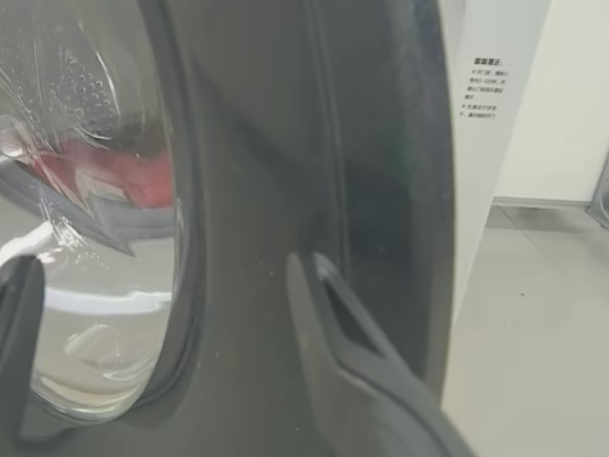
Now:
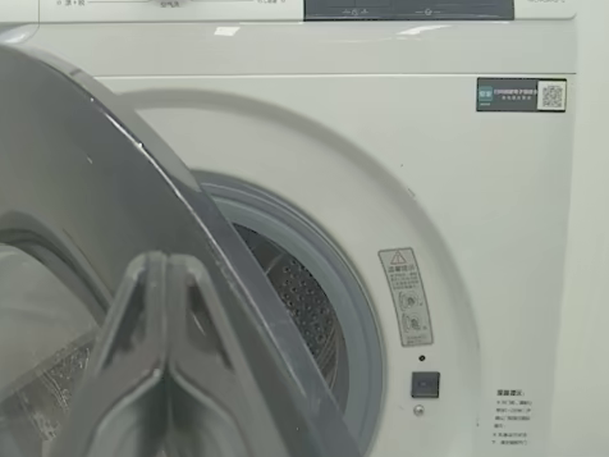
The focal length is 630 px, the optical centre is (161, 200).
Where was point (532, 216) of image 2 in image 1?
out of view
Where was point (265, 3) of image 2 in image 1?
out of view
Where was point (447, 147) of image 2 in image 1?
out of view
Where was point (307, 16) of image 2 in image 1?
out of view
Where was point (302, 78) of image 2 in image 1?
out of view
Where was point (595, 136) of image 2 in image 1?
out of view
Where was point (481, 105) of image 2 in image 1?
out of view
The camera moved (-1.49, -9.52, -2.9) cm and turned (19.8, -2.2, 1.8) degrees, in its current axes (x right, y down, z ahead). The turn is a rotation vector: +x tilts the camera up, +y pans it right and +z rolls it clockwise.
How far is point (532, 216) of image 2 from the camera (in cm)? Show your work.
In image 1: out of view, so can't triangulate
Estimated depth ≈ 46.6 cm
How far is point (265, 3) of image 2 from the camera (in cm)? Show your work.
In image 1: out of view, so can't triangulate
Estimated depth ≈ 45.7 cm
